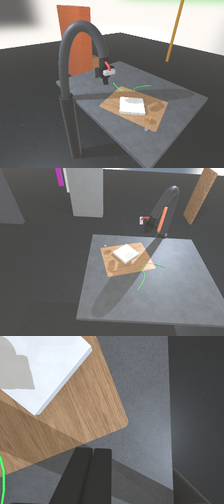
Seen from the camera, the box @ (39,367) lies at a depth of 198mm.
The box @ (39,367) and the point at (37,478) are 201mm apart.
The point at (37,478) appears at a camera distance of 246mm.
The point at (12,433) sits 231mm from the camera.
